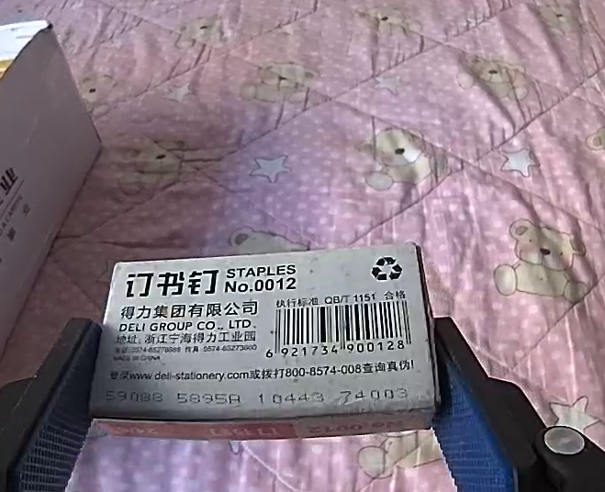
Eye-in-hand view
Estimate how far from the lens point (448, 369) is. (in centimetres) 10.2 cm from the camera.
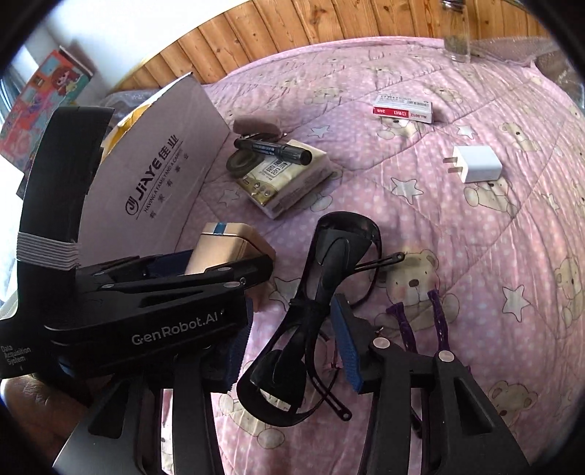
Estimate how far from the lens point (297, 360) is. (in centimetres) 11.7 cm from the camera.
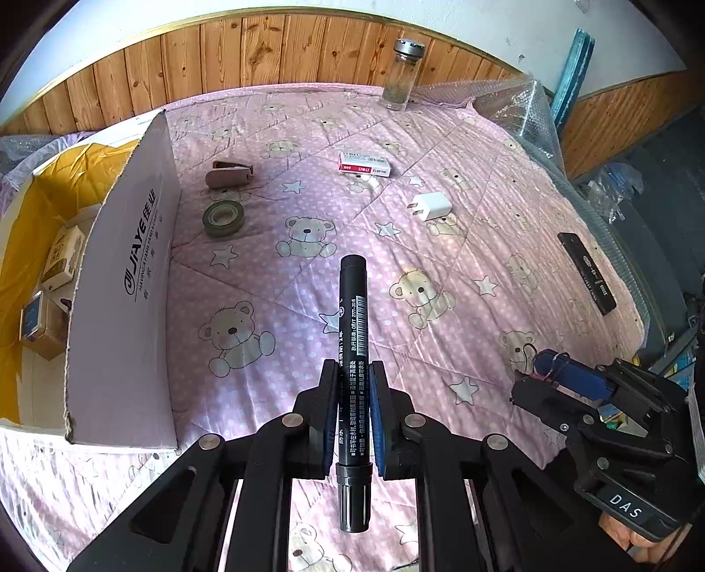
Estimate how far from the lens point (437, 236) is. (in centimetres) 30.9 cm from the camera.
